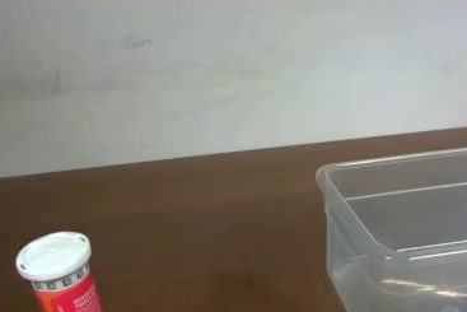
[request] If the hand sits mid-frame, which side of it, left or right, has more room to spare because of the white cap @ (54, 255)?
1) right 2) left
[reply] 1
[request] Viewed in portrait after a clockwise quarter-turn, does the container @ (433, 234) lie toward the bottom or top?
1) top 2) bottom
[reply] 2
